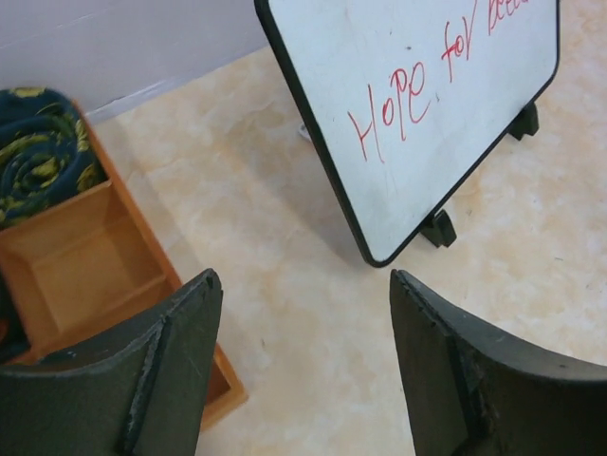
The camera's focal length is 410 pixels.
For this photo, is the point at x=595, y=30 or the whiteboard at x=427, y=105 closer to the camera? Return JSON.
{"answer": "whiteboard at x=427, y=105"}
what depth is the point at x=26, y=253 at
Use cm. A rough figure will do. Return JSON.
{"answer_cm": 29}
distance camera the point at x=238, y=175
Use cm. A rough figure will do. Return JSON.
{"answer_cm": 36}
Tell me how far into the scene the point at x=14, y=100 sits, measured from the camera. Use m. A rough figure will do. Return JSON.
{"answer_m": 0.30}
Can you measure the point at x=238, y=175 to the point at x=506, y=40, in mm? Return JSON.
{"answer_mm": 247}
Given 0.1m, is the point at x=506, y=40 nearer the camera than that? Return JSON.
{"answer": false}
